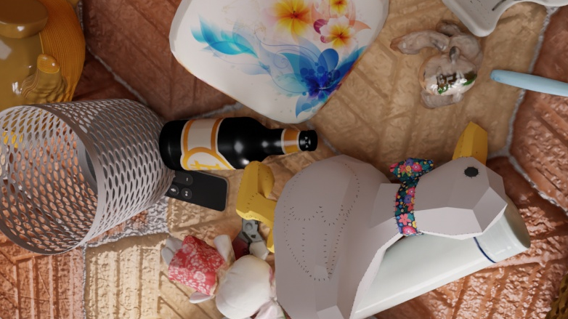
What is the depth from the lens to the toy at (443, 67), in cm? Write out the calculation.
Edges: (413, 31), (455, 103)
Actual span across the line of sight ~ 7.7 cm
Span in pixels = sqrt((455 - 413)**2 + (103 - 31)**2) = 83 px
Focal length ~ 670 px
Distance = focal length * actual span / span in pixels = 670 * 7.7 / 83 = 62.2 cm
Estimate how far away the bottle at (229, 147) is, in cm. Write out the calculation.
Edges: (159, 146), (318, 140)
Actual span across the line of sight ~ 18.1 cm
Span in pixels = sqrt((318 - 159)**2 + (146 - 140)**2) = 159 px
Distance = focal length * actual span / span in pixels = 670 * 18.1 / 159 = 76.3 cm
